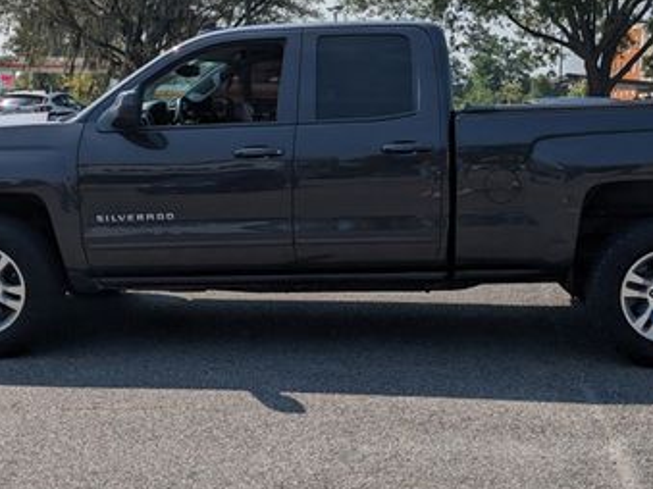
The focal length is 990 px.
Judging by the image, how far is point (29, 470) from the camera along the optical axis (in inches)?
173

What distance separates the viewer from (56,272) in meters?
6.19

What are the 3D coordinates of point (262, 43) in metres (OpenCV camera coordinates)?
(-0.40, -1.25, 6.13)

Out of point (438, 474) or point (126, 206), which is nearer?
point (438, 474)

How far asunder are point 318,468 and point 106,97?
286 cm

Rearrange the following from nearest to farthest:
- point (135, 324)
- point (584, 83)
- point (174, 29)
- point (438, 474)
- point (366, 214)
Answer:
point (438, 474), point (366, 214), point (135, 324), point (584, 83), point (174, 29)

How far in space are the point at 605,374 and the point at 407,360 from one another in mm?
1172

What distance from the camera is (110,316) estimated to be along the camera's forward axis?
7.43 meters

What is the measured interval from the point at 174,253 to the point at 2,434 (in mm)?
1589

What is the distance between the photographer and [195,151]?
19.6ft

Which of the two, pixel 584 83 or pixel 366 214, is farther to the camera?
pixel 584 83

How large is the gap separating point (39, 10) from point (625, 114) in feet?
117

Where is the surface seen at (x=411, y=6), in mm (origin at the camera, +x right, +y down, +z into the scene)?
(2140, -6012, 24694)

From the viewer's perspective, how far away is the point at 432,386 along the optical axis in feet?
18.3

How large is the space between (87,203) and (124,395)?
1.25 meters

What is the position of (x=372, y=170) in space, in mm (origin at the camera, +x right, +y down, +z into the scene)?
(275, -441, 5868)

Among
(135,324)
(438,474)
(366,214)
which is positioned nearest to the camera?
(438,474)

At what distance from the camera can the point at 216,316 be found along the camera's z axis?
24.1ft

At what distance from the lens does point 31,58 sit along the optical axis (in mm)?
39549

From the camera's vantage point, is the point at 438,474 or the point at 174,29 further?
the point at 174,29

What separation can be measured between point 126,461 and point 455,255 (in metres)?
2.38

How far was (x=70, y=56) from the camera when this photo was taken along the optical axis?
3982 cm

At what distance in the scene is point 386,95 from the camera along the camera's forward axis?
5982 mm
